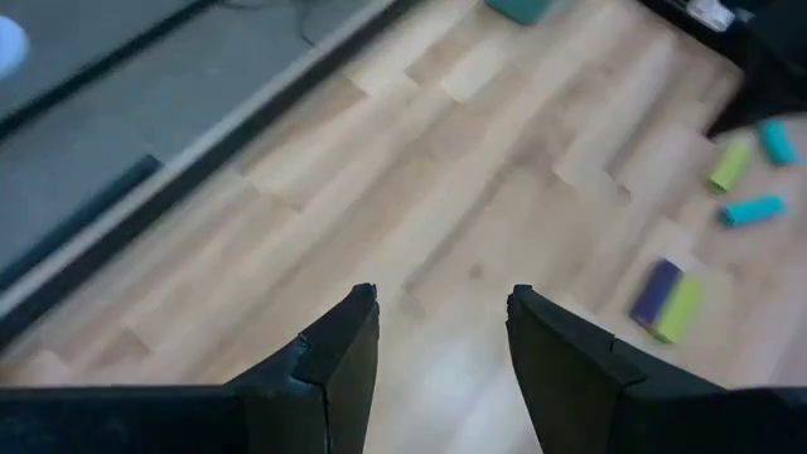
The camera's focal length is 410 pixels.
Question: How far left/right must the TCP travel to sit in line with the purple block @ [665, 273] (cm)? Count left as positive.
Answer: -26.5

Question: which direction should the robot hand go, and how much, to face the yellow-green block @ [682, 308] straight on
Give it in cm. Use signs: + is left and up.
Answer: [-27.7, -16.5]

